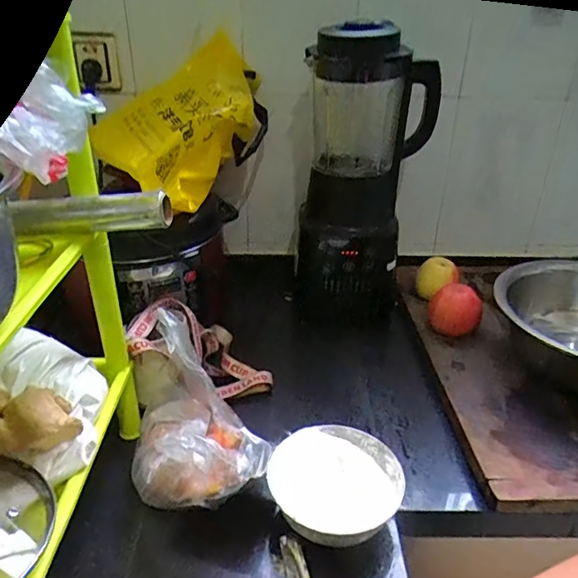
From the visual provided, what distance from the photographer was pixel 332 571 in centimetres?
52.4

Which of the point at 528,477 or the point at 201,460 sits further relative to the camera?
the point at 528,477

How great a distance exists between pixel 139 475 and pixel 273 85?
2.245 feet

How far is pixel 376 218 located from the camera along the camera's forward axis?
84.0 centimetres

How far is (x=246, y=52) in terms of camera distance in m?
0.90

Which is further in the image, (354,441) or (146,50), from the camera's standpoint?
(146,50)

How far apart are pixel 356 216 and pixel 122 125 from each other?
1.351 feet

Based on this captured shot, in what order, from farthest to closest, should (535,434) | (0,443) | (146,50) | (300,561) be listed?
(146,50) > (535,434) > (300,561) > (0,443)

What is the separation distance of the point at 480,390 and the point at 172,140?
1.880 ft

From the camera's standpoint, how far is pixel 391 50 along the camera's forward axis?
2.460ft

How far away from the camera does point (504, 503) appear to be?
0.58 meters

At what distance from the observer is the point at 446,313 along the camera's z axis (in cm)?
84.6

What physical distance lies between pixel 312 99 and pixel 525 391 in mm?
566

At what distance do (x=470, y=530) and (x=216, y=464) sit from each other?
1.049 ft

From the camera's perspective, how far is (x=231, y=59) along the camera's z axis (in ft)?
2.83

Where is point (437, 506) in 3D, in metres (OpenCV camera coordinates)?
(0.174, 0.255, 0.588)

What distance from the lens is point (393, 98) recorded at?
77.9 centimetres

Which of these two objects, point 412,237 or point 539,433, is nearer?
point 539,433

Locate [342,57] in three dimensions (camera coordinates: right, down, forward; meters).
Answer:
(0.091, -0.392, 0.850)

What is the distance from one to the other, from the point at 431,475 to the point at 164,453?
1.082 feet

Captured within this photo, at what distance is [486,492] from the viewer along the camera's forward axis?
589 millimetres

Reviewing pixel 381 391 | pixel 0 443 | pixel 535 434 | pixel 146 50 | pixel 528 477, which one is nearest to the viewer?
pixel 0 443

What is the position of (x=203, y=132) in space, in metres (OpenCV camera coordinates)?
(-0.128, -0.236, 0.757)
